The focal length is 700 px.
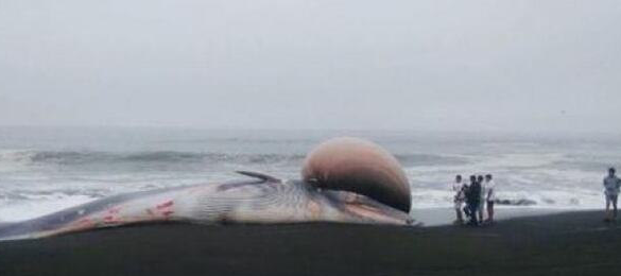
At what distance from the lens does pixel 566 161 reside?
39.6 m

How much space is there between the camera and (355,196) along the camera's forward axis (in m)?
12.5

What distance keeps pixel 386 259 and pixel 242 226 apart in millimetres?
3695

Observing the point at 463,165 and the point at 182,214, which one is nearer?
the point at 182,214

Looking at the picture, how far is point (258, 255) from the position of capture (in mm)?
8693

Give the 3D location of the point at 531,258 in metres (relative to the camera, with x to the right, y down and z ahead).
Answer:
(2.72, 1.49, 8.65)

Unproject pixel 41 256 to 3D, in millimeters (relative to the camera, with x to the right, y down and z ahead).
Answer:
(-3268, 1441, 8537)

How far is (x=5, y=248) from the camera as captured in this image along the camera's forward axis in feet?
30.4

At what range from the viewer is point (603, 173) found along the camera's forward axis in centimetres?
3062

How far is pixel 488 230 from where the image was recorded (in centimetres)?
1205

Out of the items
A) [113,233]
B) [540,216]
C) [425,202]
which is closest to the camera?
[113,233]

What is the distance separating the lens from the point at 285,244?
376 inches

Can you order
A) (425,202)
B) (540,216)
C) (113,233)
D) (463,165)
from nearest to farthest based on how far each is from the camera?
1. (113,233)
2. (540,216)
3. (425,202)
4. (463,165)

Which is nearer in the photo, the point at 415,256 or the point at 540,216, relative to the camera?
the point at 415,256

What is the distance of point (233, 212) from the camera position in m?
11.8

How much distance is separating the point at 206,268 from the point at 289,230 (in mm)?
3269

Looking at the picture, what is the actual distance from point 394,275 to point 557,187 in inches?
687

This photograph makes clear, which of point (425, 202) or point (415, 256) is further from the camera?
point (425, 202)

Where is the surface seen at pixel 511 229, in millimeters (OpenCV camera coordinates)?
(3496, 1601, 12230)

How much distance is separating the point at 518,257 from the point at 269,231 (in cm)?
385

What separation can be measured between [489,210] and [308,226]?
14.5 feet

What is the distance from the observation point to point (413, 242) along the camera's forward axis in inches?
388

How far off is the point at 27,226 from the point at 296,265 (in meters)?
5.19
